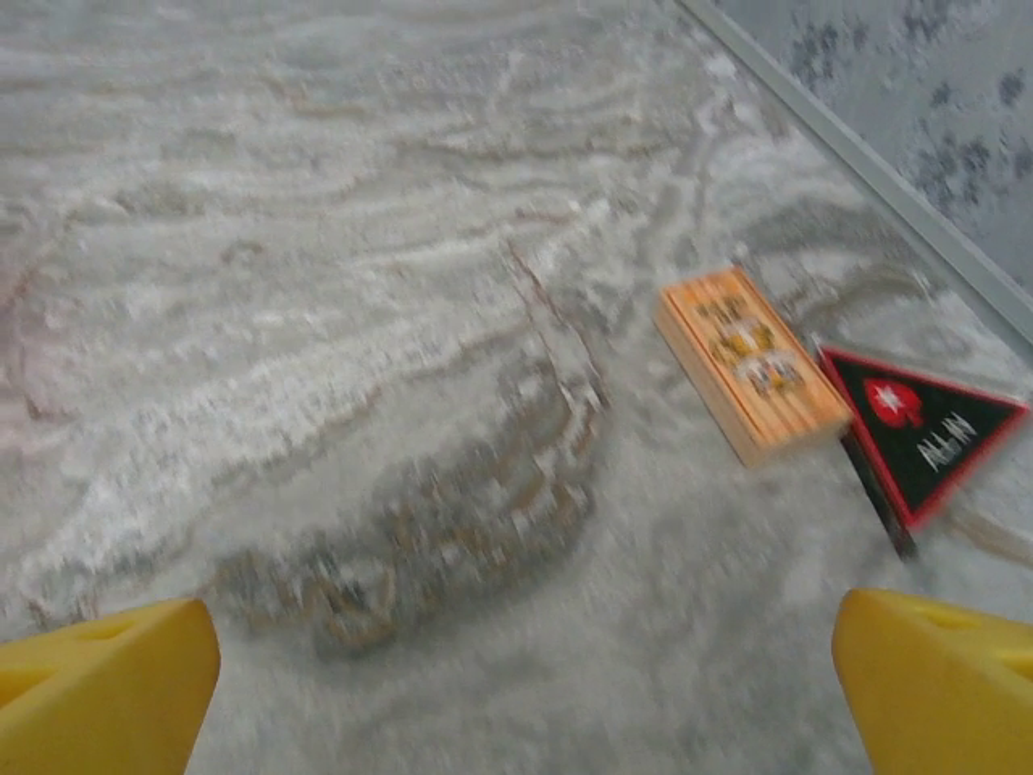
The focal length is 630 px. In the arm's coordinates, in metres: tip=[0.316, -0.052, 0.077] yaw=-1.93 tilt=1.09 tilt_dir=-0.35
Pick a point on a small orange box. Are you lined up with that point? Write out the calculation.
Small orange box: pixel (751, 364)
Where the gripper would land if it went straight down: (531, 708)
Gap right in the picture: about 0.064 m
Gap up in the picture: about 0.085 m
Picture right, in the arm's axes = (cos(yaw), sin(yaw)) = (cos(-1.93), sin(-1.93)) = (-0.352, -0.936)
Picture up, in the arm's axes = (-sin(yaw), cos(yaw)) = (0.936, -0.352)
Move = gap right * picture right + gap up * picture up = 0.064 * (-0.352, -0.936) + 0.085 * (0.936, -0.352) = (0.057, -0.090) m
Goal = tip + move = (0.316, -0.052) + (0.057, -0.090) = (0.373, -0.142) m
Length of the move = sqrt(0.057^2 + (-0.090)^2) = 0.107 m
Lined up (within 0.02 m)? 0.107 >= 0.02, so no
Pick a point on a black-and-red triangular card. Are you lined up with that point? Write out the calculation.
Black-and-red triangular card: pixel (920, 428)
Where the gripper would land if it went straight down: (531, 708)
Gap right in the picture: about 0.110 m
Gap up in the picture: about 0.067 m
Picture right, in the arm's axes = (cos(yaw), sin(yaw)) = (cos(-1.93), sin(-1.93)) = (-0.352, -0.936)
Picture up, in the arm's axes = (-sin(yaw), cos(yaw)) = (0.936, -0.352)
Move = gap right * picture right + gap up * picture up = 0.110 * (-0.352, -0.936) + 0.067 * (0.936, -0.352) = (0.024, -0.127) m
Goal = tip + move = (0.316, -0.052) + (0.024, -0.127) = (0.340, -0.179) m
Length of the move = sqrt(0.024^2 + (-0.127)^2) = 0.129 m
Lined up (within 0.02 m)? 0.129 >= 0.02, so no
